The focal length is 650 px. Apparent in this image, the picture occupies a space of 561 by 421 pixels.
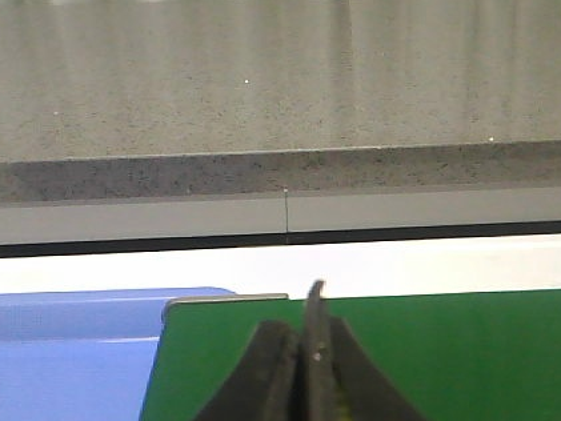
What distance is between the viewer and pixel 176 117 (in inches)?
25.10

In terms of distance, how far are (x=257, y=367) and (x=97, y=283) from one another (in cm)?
49.2

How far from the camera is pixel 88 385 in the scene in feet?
1.495

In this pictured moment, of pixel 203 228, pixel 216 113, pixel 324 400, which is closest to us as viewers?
pixel 324 400

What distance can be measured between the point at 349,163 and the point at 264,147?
75 mm

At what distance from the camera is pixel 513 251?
56.5 centimetres

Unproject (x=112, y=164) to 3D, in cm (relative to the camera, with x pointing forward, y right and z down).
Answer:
(56.1, -14.3, -3.9)

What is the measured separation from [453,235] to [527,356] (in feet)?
0.790

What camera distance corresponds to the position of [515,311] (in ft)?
1.296

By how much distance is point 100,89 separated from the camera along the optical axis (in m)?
0.721

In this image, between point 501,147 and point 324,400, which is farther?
point 501,147

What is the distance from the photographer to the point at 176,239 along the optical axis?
60.6cm

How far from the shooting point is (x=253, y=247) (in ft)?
1.976

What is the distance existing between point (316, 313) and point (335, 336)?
18 millimetres

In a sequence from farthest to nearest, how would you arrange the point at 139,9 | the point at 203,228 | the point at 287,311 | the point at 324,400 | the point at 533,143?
the point at 139,9, the point at 203,228, the point at 533,143, the point at 287,311, the point at 324,400

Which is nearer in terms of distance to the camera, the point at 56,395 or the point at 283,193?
the point at 56,395

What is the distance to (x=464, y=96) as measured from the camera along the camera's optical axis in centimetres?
64.8

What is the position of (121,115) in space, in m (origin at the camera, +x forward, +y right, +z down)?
(0.648, -0.155, -0.094)

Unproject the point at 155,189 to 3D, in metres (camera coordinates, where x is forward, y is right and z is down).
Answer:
(0.574, -0.109, -0.018)

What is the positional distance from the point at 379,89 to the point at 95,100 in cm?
29.7

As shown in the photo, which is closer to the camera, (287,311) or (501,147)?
(287,311)

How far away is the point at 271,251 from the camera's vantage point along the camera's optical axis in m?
0.592

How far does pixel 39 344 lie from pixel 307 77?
0.400m
